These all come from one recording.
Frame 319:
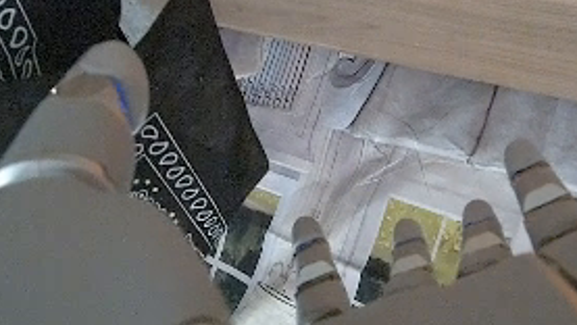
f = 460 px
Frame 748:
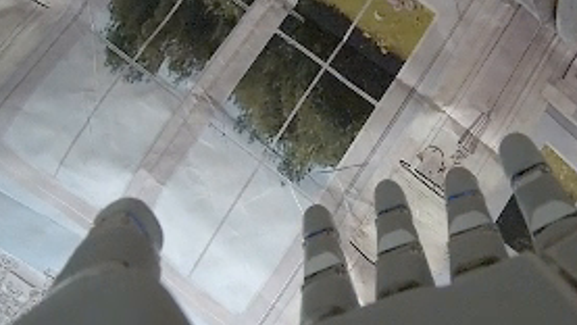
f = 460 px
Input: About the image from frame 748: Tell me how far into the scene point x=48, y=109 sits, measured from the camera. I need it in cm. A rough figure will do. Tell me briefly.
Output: Somewhere near 58 cm.
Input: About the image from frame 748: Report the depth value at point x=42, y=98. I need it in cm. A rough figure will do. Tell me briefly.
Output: I'd say 59 cm.
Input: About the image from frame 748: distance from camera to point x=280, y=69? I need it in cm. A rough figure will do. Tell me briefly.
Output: I'd estimate 55 cm.
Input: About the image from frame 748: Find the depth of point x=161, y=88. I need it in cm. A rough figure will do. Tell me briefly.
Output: It's about 57 cm away.
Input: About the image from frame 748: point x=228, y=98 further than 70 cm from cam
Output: No.
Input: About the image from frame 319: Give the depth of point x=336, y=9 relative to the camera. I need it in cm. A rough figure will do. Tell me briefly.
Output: About 54 cm from the camera.
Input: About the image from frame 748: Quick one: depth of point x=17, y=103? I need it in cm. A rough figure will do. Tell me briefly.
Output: Roughly 59 cm.
